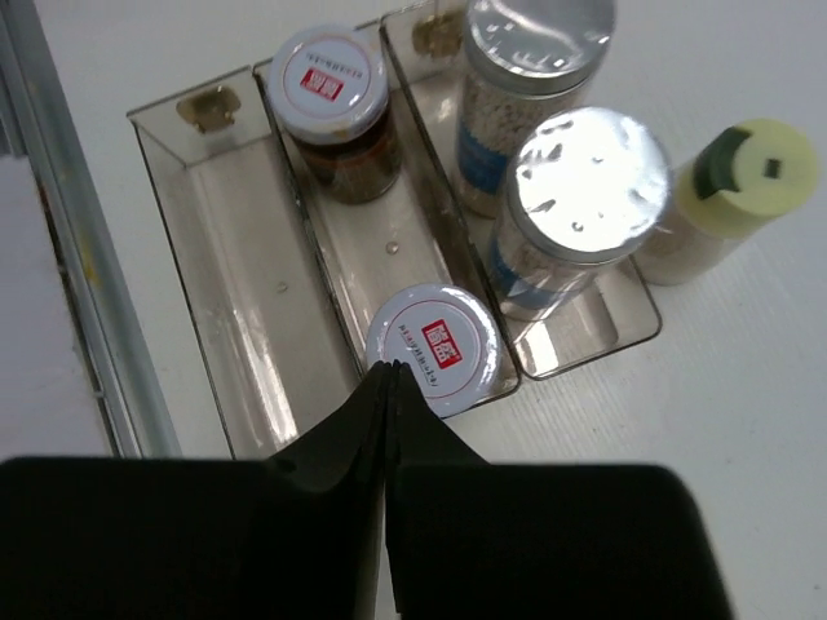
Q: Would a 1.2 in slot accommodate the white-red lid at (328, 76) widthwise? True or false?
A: False.
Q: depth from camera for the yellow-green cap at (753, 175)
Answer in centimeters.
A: ~22 cm.
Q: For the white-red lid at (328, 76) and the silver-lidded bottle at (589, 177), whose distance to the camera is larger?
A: The white-red lid.
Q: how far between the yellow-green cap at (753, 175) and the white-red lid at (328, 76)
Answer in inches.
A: ~8 in.
